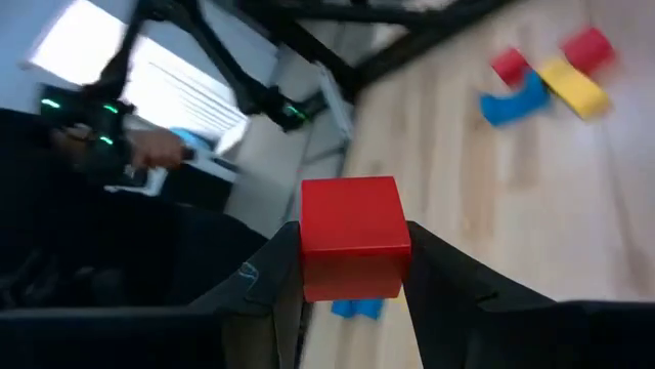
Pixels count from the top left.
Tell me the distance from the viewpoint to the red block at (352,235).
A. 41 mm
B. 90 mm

B.

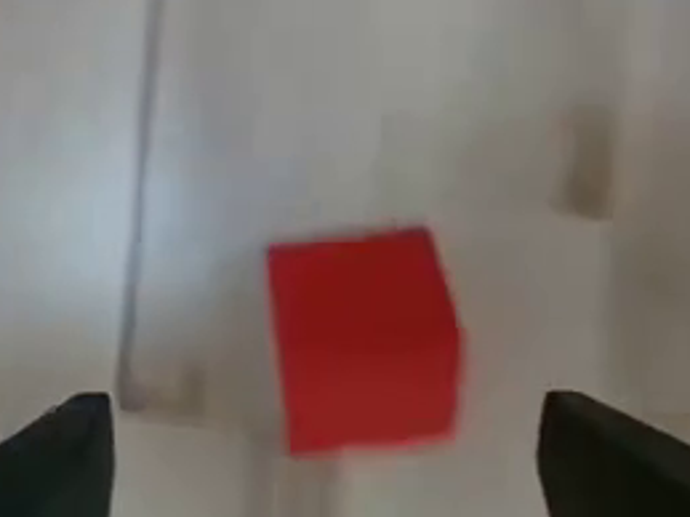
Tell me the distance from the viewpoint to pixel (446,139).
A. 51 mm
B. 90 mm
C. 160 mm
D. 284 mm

C.

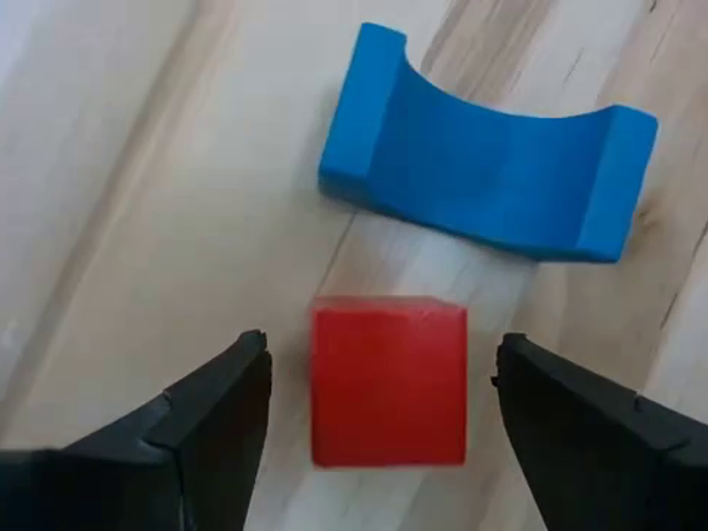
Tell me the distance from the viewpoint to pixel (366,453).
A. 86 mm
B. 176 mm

A.

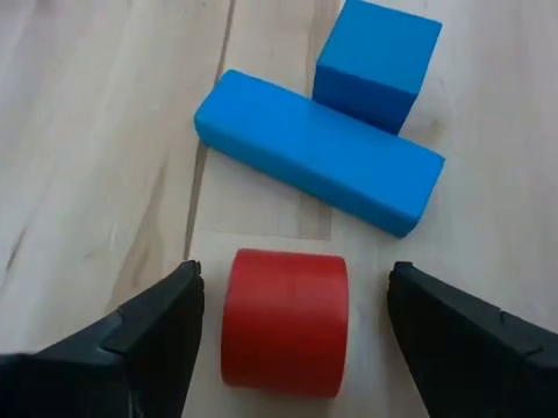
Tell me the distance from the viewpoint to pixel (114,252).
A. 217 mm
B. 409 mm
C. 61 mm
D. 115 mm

D.

